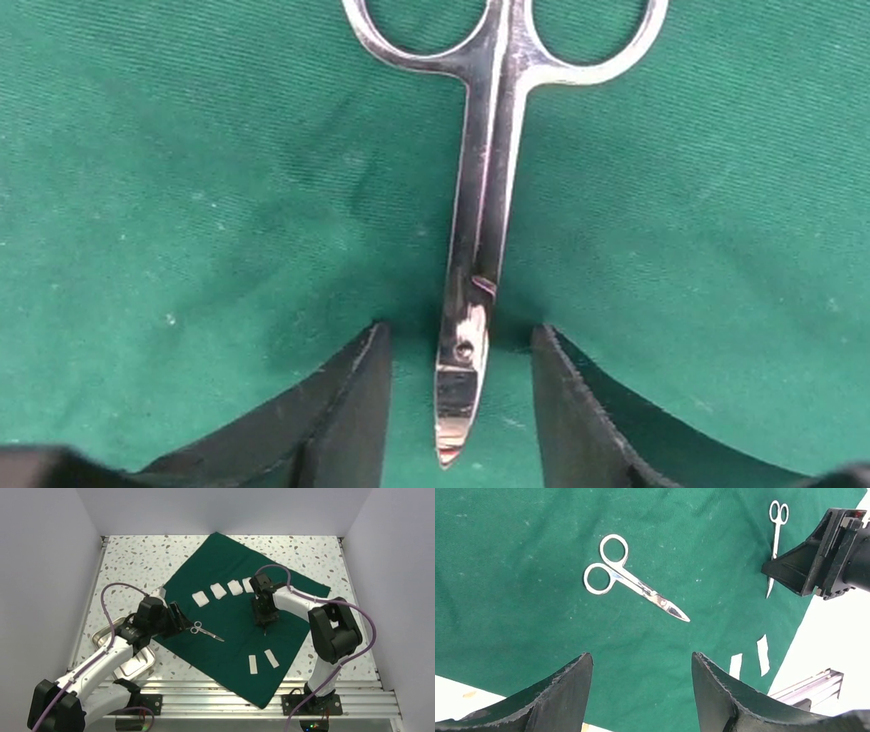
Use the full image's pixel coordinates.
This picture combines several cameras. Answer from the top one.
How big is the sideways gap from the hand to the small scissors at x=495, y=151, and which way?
Right: 0.7 cm.
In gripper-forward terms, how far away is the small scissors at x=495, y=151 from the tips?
1.1 cm.
